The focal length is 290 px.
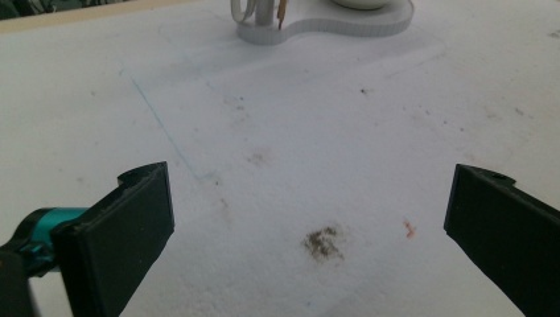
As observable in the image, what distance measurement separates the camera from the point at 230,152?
20.5 cm

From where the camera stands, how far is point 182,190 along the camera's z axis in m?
0.181

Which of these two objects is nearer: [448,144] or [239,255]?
[239,255]

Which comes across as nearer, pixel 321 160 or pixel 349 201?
pixel 349 201

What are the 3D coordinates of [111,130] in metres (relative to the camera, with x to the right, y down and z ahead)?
(-0.124, -0.021, 0.210)

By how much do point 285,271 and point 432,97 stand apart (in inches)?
8.49

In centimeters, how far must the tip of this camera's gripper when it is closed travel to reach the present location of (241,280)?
7.3

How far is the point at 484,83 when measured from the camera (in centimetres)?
29.1

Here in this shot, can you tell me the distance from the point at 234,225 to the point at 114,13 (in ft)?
1.000

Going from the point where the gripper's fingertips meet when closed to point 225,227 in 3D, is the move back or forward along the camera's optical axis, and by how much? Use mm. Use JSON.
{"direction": "forward", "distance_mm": 54}

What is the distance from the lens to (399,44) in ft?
1.086

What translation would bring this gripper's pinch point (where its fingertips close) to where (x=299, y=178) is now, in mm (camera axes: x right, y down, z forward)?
(3, 6, 80)

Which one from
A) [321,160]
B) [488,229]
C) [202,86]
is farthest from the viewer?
[202,86]

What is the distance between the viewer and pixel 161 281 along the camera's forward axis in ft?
0.477

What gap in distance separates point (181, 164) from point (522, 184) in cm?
24.3

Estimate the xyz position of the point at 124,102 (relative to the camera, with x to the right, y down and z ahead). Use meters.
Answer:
(-0.126, -0.046, 0.231)

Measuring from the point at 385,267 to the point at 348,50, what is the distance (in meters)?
0.234

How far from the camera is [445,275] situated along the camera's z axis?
15.9 centimetres

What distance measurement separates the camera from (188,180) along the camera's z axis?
0.187 meters

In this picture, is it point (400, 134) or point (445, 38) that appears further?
point (445, 38)

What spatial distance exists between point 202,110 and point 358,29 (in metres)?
0.213

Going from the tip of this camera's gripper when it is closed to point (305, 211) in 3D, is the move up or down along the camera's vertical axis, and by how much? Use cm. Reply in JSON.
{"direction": "down", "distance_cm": 2.6}

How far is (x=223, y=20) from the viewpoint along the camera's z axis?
1.100 ft

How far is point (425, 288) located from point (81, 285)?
15.9cm

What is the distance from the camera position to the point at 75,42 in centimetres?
28.1

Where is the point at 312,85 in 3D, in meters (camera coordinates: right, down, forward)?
(0.030, -0.068, 0.265)

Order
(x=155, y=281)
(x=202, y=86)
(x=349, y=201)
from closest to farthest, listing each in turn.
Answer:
(x=155, y=281)
(x=349, y=201)
(x=202, y=86)
